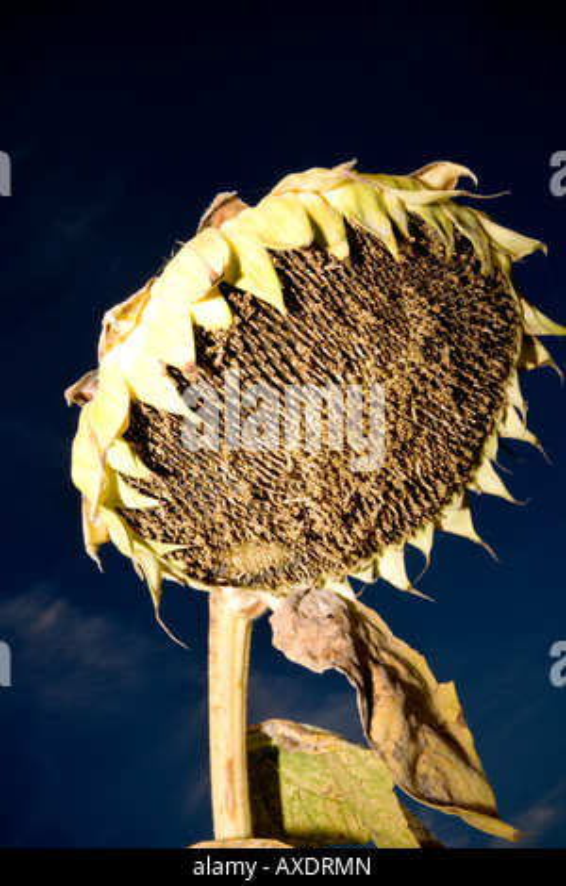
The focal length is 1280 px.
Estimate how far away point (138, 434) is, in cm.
49.3
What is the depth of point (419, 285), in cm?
49.4
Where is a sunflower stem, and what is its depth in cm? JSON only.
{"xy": [229, 709], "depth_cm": 58.5}
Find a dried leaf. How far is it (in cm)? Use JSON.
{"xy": [393, 704], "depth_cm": 56.7}
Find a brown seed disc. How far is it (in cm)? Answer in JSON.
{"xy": [336, 345], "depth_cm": 49.9}
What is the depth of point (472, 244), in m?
0.49
